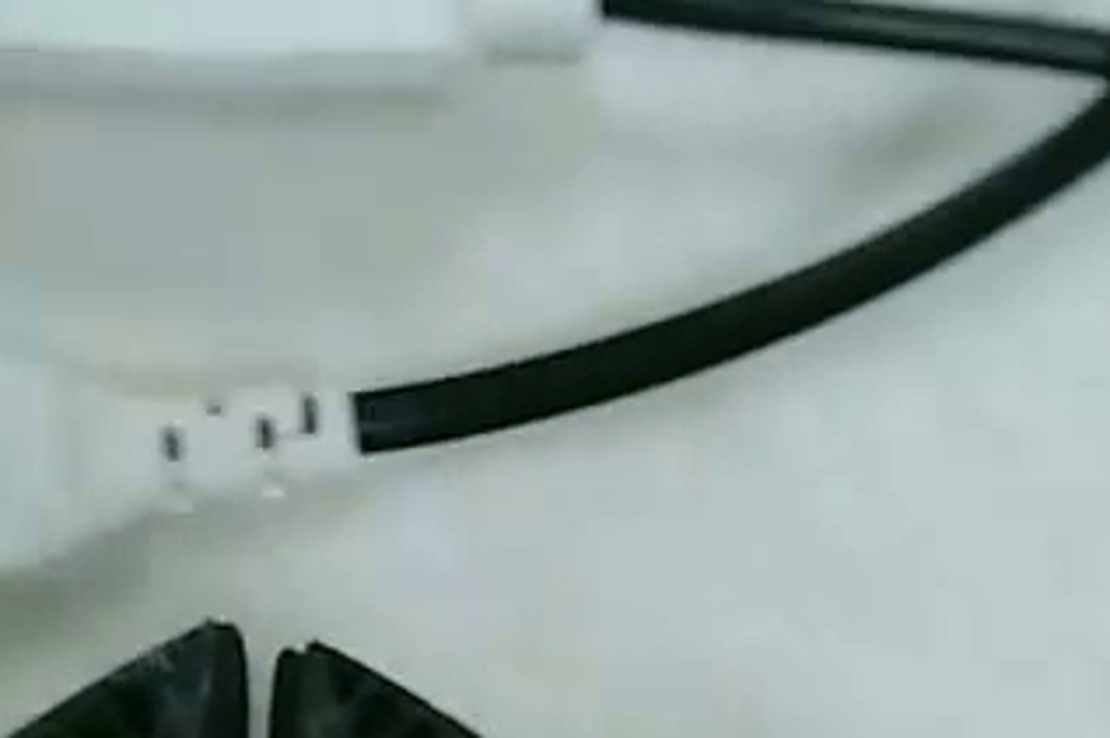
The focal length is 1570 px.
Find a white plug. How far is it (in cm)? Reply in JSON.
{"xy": [5, 463], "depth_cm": 13.6}
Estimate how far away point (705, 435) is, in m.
0.123
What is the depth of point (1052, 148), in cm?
10.9
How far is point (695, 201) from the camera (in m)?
0.118
